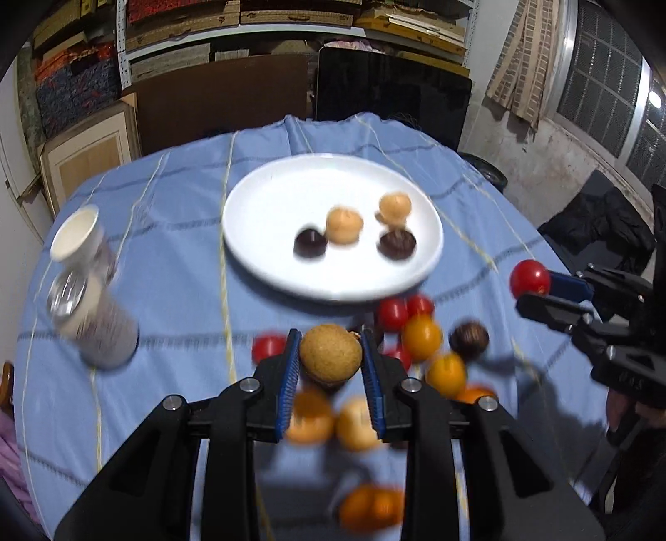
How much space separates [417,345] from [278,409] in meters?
0.154

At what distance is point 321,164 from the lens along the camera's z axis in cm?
36.1

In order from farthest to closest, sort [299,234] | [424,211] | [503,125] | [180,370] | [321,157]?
[503,125]
[321,157]
[424,211]
[299,234]
[180,370]

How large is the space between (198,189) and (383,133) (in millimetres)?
425

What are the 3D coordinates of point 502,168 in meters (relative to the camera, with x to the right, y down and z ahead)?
(1.087, -0.662, 1.238)

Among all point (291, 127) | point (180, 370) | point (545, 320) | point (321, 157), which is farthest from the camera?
point (291, 127)

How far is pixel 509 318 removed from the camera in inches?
9.76

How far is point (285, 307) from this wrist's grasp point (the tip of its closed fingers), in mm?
112

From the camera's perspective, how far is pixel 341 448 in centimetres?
16.3

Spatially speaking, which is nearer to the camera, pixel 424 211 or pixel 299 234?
pixel 299 234

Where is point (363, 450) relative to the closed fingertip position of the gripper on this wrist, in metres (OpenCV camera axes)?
(0.024, 0.088, 0.016)

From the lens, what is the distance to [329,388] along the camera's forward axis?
0.600 ft

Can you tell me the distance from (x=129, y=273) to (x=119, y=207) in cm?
17.1

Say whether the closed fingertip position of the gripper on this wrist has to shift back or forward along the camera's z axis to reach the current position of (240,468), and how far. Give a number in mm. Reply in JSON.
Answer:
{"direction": "back", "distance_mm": 87}

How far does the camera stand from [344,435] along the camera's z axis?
0.149m

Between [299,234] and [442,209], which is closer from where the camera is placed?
[299,234]

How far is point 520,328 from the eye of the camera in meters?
0.239

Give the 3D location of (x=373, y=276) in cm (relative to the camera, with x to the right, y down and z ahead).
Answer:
(4.6, 0.3, 26.0)

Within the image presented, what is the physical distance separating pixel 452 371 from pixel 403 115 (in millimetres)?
1401

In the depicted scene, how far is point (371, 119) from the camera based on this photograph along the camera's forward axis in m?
0.531

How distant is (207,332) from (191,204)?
0.678ft

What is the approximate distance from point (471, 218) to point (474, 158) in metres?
1.342

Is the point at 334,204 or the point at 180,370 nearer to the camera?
the point at 180,370

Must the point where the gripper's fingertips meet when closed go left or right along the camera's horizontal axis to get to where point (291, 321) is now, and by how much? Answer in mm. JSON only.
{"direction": "left", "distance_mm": 34}

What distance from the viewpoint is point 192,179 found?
1.191ft

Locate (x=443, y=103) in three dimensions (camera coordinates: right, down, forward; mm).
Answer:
(676, -1010, 1160)

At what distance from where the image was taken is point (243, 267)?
0.259m
